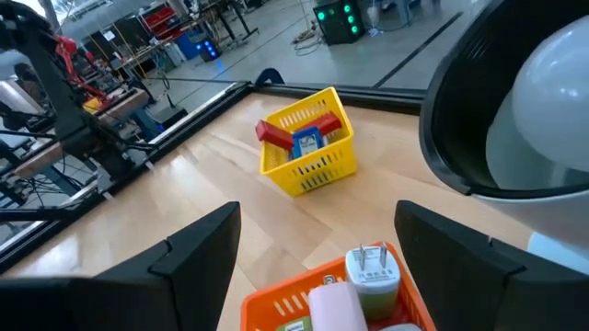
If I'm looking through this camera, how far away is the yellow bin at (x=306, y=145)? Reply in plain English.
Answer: The range from the camera to the yellow bin at (x=306, y=145) is 37.3 centimeters.
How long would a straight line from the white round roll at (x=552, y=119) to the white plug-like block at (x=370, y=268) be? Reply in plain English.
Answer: As the crow flies, the white round roll at (x=552, y=119) to the white plug-like block at (x=370, y=268) is 11.4 centimeters.
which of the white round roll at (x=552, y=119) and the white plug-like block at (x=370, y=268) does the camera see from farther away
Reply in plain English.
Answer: Between the white round roll at (x=552, y=119) and the white plug-like block at (x=370, y=268), the one lying at greater depth is the white plug-like block.
